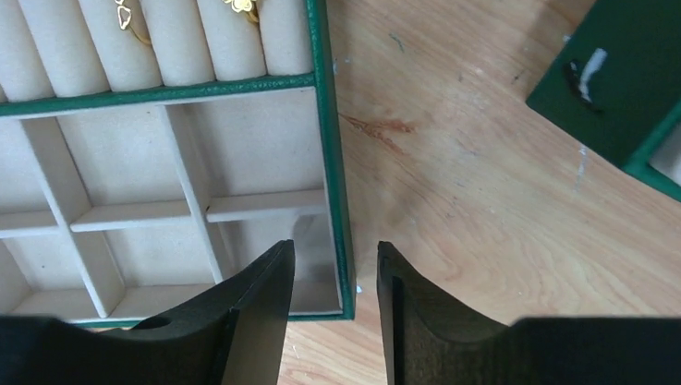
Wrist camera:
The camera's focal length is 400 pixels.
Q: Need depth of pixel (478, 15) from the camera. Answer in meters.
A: Maybe 0.122 meters.
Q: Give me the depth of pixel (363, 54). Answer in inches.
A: I'd say 5.1 inches.
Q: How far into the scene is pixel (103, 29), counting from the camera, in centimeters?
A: About 11.3 centimeters from the camera.
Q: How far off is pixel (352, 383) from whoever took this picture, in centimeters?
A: It's roughly 19.7 centimeters from the lens.
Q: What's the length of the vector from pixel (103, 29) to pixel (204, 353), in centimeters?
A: That's roughly 9.9 centimeters.
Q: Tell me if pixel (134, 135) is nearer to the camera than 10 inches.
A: yep
